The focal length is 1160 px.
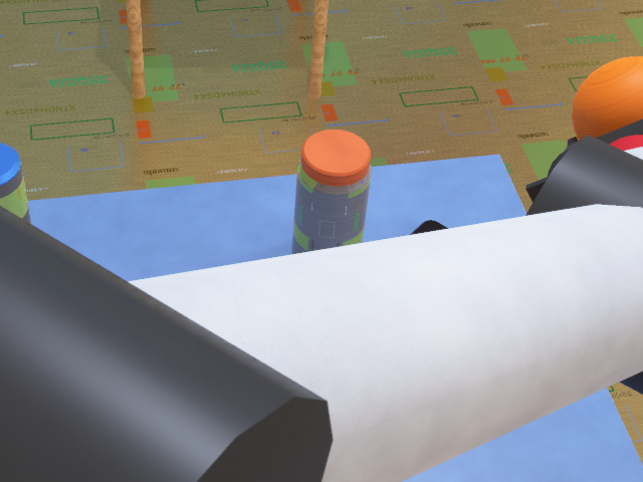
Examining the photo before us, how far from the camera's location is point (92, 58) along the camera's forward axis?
2.575 meters

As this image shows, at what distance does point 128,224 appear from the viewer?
1.056 meters

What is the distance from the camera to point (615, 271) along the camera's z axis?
0.425m

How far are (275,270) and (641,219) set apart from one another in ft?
0.727

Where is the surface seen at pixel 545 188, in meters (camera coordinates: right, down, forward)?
(0.096, -0.023, 0.503)

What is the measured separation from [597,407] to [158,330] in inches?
30.35

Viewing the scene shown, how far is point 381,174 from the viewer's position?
3.687 ft

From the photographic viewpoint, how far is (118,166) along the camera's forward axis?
234.5 centimetres

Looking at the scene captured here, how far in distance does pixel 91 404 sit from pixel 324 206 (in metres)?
0.741

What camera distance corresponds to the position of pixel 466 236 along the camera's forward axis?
38.6 cm

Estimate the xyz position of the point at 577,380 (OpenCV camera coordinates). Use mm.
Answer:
(88, 48, 402)

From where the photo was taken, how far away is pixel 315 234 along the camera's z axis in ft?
3.199

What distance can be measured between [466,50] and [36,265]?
251.4 cm

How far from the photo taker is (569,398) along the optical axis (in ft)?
1.356

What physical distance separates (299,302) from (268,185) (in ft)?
2.663

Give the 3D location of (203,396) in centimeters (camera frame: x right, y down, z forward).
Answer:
(-2.2, 2.9, 21.7)

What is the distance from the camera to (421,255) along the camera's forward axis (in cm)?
35.3

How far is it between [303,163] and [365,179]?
52 mm
